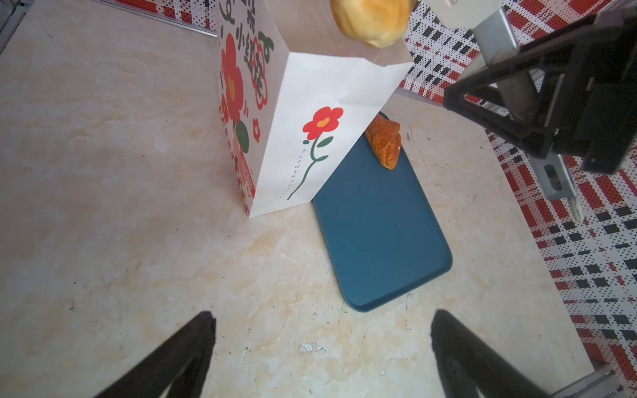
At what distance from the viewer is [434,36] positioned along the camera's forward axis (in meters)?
0.59

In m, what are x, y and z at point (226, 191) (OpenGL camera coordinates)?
(-0.153, 0.007, -0.354)

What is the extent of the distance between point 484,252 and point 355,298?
0.37m

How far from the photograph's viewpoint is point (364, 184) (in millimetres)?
461

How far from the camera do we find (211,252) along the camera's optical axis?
0.31 metres

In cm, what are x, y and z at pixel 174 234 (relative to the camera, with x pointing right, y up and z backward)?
(-20.3, -4.9, -30.4)

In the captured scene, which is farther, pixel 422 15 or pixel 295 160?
pixel 422 15

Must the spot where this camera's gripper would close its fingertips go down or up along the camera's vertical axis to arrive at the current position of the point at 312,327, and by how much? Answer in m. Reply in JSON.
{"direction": "down", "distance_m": 0.127}

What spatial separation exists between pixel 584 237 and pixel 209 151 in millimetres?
913

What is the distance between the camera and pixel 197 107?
1.283ft

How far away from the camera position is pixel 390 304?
385mm

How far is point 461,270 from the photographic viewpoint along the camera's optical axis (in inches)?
18.79

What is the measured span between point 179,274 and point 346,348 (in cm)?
25.1

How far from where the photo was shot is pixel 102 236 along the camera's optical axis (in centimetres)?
27.4

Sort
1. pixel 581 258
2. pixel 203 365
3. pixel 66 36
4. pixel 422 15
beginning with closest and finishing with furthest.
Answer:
pixel 203 365
pixel 66 36
pixel 422 15
pixel 581 258

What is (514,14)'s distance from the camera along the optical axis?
0.55 meters

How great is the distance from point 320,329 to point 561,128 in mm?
328

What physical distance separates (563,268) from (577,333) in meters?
0.15

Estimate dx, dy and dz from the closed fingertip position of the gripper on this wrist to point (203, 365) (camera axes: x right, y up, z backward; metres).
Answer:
(-0.050, -0.017, -0.001)

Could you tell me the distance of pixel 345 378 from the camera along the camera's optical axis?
1.035 feet

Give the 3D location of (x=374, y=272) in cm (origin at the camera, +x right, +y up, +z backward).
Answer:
(8.9, -12.4, -39.3)

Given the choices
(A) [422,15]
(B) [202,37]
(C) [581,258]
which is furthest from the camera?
(C) [581,258]

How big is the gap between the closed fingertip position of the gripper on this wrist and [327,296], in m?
0.27

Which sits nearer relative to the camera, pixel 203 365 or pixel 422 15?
pixel 203 365

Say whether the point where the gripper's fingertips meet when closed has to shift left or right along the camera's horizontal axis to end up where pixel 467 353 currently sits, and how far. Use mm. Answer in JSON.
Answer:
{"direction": "right", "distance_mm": 46}

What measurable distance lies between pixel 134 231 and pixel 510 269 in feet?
2.45

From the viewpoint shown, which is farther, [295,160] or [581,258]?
[581,258]
